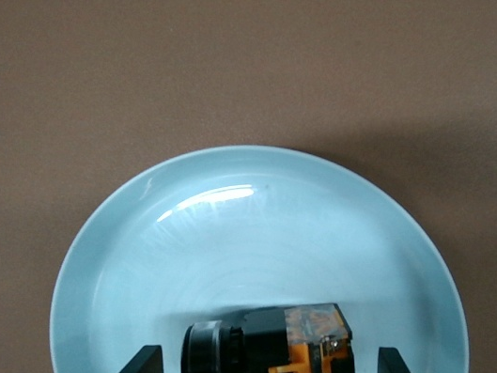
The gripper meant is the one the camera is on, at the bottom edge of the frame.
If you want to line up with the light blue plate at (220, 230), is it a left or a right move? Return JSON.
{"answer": "left"}

